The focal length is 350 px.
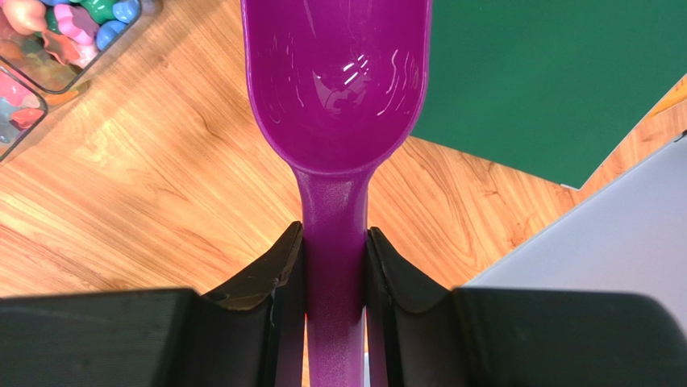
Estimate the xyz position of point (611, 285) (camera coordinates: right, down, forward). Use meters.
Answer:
(0.337, 0.117, 0.425)

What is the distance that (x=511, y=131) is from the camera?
324 millimetres

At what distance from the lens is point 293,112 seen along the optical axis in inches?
4.39

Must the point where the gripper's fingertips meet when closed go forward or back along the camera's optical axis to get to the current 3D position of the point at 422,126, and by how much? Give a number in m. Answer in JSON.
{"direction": "forward", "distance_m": 0.162}

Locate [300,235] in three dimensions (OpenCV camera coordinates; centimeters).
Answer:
(-1.4, 1.6, 12.5)

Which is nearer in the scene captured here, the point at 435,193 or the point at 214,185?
the point at 214,185

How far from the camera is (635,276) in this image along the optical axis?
16.29 inches

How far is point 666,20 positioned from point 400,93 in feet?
0.998

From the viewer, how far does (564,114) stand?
0.317m

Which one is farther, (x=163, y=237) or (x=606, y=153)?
(x=606, y=153)

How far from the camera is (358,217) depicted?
0.381 ft

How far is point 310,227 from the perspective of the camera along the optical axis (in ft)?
0.384

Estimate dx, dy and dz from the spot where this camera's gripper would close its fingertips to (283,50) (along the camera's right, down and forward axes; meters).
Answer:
(-0.016, -0.061, -0.043)

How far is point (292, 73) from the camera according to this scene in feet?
0.356

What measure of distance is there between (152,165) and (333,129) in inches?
9.26

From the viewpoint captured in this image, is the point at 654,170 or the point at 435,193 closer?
the point at 435,193

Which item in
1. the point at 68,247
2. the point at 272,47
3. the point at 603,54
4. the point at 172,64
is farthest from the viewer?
the point at 68,247

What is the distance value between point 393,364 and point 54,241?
0.348 metres

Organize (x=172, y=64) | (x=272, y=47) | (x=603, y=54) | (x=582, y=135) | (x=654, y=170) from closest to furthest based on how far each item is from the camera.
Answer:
(x=272, y=47)
(x=172, y=64)
(x=603, y=54)
(x=582, y=135)
(x=654, y=170)

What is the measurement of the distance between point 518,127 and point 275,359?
1.063ft

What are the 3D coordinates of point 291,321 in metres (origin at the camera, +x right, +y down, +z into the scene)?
(-0.012, 0.032, 0.086)

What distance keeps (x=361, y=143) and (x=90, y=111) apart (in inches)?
9.81

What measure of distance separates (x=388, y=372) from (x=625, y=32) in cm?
34.0

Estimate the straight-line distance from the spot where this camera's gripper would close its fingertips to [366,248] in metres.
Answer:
0.035

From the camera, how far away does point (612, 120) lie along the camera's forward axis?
326 millimetres

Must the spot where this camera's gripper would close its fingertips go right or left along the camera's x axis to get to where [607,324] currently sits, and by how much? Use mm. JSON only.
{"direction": "right", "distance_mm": 26}

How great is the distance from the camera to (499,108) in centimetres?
30.7
